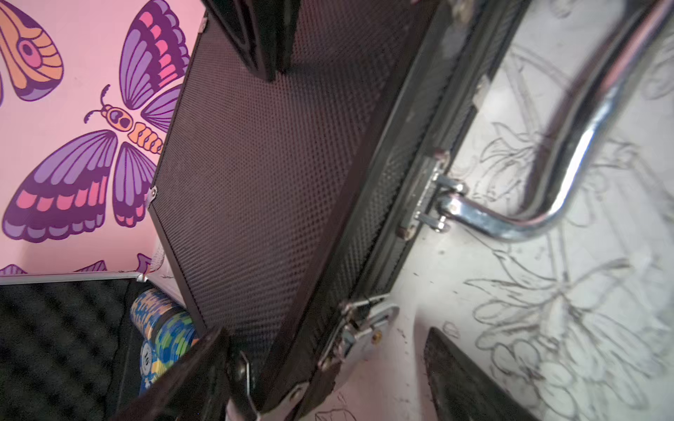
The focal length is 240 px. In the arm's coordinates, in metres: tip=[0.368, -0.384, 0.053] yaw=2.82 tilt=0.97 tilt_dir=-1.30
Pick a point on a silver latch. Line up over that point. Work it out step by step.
Silver latch: at (365, 328)
Spot straight below the gripper: (326, 339)
Gap right in the image ≈ 0.015 m
Gap up in the image ≈ 0.005 m
Image right, in the arm's axes = (cos(yaw), sin(yaw)) = (cos(2.82), sin(2.82)) = (-0.949, 0.316)
Image up, in the arm's axes = (-sin(yaw), cos(yaw)) = (-0.316, -0.949)
Move = gap right × image right + gap up × image up = 0.015 × (-0.949, 0.316) + 0.005 × (-0.316, -0.949) = (-0.016, 0.000) m
New position = tip + move = (0.368, -0.384) + (-0.016, 0.000) = (0.352, -0.384) m
Distance to move = √((-0.016)² + 0.000²) = 0.016 m
Already lined up (within 0.02 m)? 0.016 < 0.02, so yes
